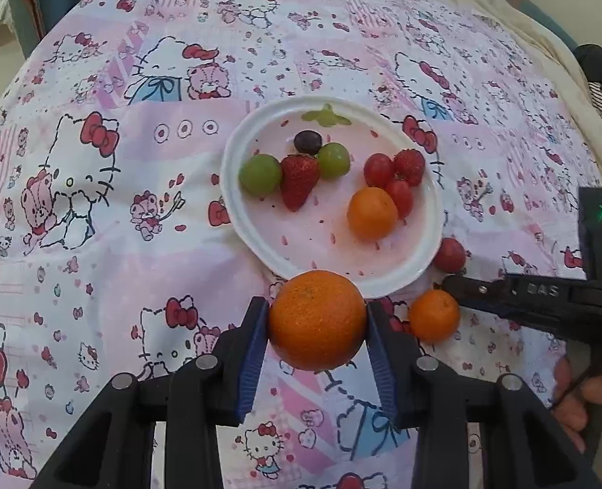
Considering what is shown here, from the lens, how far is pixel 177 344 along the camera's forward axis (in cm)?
17.3

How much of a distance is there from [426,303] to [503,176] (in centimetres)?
22.6

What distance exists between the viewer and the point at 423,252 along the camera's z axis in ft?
0.760

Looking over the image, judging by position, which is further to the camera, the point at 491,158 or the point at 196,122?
the point at 491,158

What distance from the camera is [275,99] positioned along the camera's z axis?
262mm

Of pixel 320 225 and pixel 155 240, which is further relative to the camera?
pixel 320 225

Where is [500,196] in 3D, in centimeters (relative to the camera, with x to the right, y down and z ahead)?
(24.0, -5.6, 28.9)

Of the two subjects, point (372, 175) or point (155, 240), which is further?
point (372, 175)

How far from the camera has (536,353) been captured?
8.53 inches

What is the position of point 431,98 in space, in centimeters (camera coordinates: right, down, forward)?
(17.0, -19.2, 32.1)

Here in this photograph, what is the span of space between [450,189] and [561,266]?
20.9 cm

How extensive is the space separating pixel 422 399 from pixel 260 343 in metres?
0.058

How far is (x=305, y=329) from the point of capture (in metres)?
0.103

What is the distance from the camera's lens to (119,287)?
0.550ft

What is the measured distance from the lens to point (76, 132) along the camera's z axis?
184 mm

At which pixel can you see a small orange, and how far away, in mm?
(372,213), 221 mm

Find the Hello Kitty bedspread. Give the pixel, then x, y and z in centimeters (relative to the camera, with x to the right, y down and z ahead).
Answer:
(125, 262), at (-12.2, 1.3, 17.5)

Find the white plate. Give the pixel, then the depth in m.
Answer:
[238, 210], 0.206 m

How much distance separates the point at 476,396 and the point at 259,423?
14.4cm

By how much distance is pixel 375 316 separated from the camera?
4.17 inches
